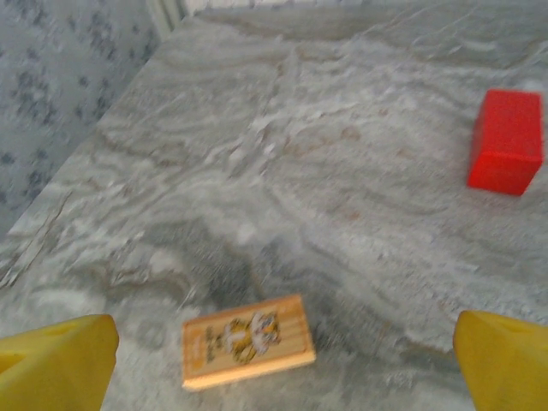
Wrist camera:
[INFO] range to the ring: not in the image
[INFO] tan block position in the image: x=247, y=342
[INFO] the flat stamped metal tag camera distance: no flat stamped metal tag visible
